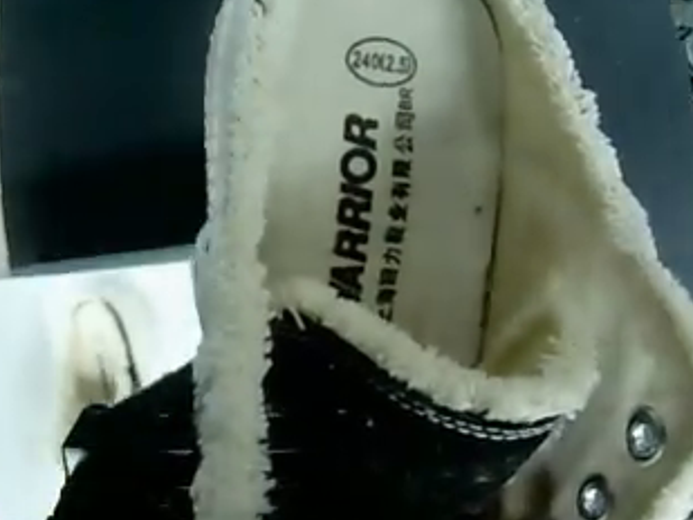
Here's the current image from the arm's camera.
Query: Depth reading at the spot at (153, 355) (cm)?
Result: 36.6 centimeters
Query: Range to the spot at (187, 166) (cm)?
Result: 36.2 centimeters
Query: For this image, determine the depth of the spot at (70, 164). (Unit: cm)
Result: 36.0 centimeters
Query: Length of the straight line joining the spot at (70, 164) and the spot at (153, 355) (cm)?
Result: 18.5 centimeters
Query: Would the spot at (196, 54) be more than 70 centimeters from the camera in this shot?
Result: Nope
Query: How far away does the spot at (200, 45) sit from the point where this was shot (cm)?
Result: 34.7 centimeters
Query: Looking at this photo, what's the depth of the spot at (115, 196) (cm)?
Result: 36.5 centimeters
